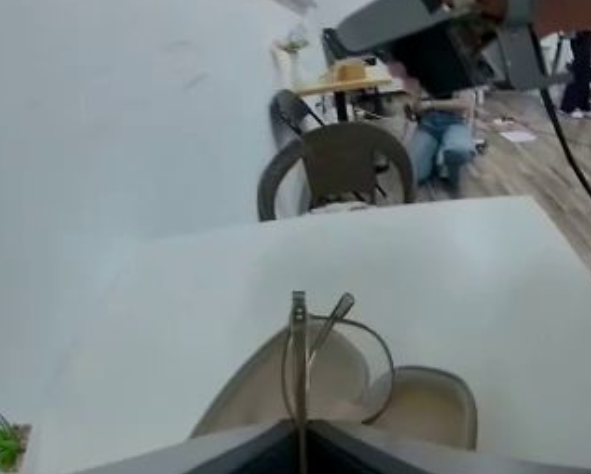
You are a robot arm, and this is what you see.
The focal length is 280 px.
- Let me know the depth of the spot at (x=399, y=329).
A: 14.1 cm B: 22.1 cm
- B
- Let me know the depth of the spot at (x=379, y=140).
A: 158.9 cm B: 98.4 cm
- B
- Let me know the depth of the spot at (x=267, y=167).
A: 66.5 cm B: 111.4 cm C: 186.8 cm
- B
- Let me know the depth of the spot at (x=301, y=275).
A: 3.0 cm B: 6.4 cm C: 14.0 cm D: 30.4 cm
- D
